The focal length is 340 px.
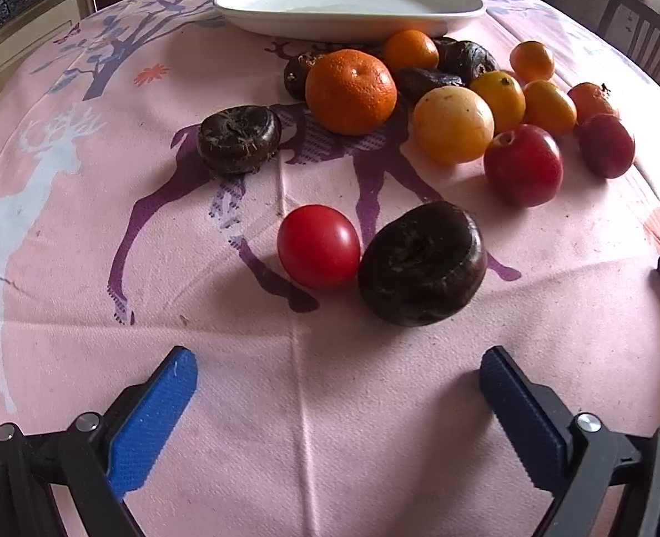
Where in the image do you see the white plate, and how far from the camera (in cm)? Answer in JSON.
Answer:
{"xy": [350, 4], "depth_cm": 27.7}

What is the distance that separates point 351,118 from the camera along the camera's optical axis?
0.15 meters

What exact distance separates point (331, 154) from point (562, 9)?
5.644 ft

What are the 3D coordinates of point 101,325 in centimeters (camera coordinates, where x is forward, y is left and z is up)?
(12.0, 9.7, -2.5)

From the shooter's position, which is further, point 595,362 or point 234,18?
point 234,18

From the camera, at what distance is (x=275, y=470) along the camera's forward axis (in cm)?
9.4

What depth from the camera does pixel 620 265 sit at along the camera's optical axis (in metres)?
0.12

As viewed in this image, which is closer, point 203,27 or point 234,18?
point 234,18

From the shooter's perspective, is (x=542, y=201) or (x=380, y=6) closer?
(x=542, y=201)

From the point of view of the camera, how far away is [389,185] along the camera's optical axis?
154 millimetres

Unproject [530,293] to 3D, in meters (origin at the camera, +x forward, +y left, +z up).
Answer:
(0.122, -0.081, -0.011)

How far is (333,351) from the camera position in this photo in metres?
0.12

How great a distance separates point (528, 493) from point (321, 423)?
7.6 cm

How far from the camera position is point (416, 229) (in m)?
0.11

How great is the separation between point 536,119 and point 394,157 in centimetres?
9.9

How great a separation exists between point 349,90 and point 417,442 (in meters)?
0.15

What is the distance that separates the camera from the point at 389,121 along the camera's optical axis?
0.18 m

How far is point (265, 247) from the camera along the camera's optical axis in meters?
0.14
